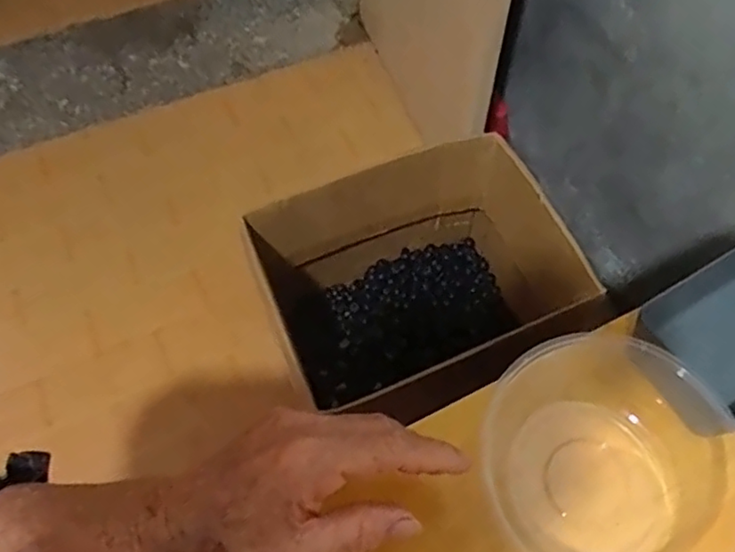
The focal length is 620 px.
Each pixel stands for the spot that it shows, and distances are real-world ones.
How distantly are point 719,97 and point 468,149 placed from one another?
0.999 ft

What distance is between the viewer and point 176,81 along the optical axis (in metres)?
1.30

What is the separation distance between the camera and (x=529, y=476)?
1.203 feet

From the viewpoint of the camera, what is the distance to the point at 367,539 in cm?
28.8

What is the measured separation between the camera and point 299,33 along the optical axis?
1389mm

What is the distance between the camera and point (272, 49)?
1373mm

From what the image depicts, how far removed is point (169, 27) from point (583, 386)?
125.4 cm

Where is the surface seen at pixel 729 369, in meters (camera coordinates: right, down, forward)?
(0.243, 0.063, 0.399)

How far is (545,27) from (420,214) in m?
0.35

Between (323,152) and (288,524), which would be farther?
(323,152)

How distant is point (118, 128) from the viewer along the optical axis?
3.761 ft

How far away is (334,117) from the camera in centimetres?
120.8

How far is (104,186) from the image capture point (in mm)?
1097

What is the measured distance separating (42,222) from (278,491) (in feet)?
3.23

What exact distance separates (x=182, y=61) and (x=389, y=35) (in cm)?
42.5

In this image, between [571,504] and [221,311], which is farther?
[221,311]

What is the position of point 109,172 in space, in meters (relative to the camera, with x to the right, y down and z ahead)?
(-0.438, -0.177, 1.100)

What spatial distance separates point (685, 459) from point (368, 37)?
121.8 centimetres

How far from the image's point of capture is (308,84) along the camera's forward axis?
4.006ft

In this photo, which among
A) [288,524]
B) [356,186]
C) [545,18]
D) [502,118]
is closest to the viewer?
[288,524]

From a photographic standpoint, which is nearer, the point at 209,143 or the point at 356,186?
the point at 356,186

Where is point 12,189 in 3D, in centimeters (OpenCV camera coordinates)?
(-59.2, -14.6, 109.3)

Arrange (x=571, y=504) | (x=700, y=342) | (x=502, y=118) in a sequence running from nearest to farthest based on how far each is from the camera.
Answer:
(x=571, y=504), (x=700, y=342), (x=502, y=118)
